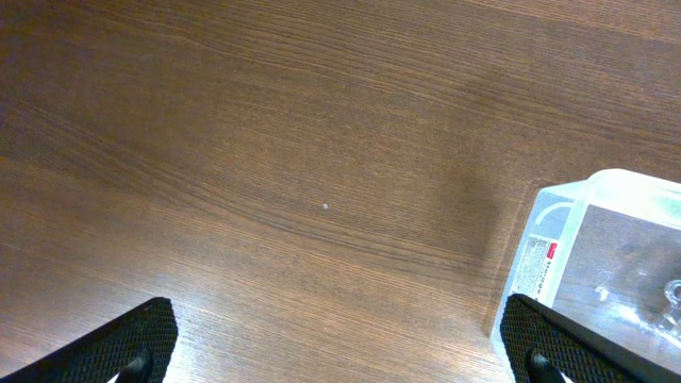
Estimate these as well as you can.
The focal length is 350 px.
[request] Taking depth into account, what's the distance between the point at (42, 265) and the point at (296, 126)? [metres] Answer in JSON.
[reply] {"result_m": 0.334}
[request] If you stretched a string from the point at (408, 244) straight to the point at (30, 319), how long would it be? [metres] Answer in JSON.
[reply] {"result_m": 0.436}
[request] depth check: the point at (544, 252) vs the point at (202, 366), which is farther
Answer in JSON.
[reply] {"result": "point at (202, 366)"}
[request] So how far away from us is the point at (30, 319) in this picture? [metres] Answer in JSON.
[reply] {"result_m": 0.392}
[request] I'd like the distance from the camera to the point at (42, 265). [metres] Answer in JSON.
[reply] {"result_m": 0.391}
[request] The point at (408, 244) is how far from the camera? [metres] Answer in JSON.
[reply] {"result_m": 0.345}
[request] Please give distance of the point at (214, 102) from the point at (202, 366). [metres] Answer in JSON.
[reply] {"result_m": 0.284}
